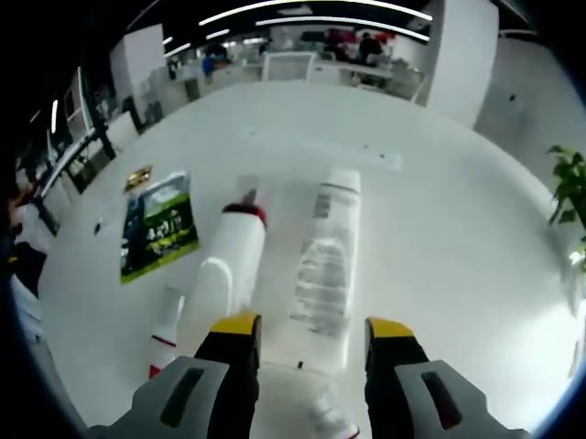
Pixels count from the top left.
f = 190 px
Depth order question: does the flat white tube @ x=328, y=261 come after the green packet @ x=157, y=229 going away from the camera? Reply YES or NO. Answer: NO
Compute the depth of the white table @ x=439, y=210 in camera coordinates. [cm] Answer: Roughly 20.5 cm from the viewpoint.
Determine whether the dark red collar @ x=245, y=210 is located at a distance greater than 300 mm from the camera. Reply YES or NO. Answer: NO
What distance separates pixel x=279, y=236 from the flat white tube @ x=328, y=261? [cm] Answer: My estimate is 5.9 cm.
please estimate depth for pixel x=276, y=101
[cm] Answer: 45.4 cm from the camera.
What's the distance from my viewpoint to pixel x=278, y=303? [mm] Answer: It's about 141 mm away.
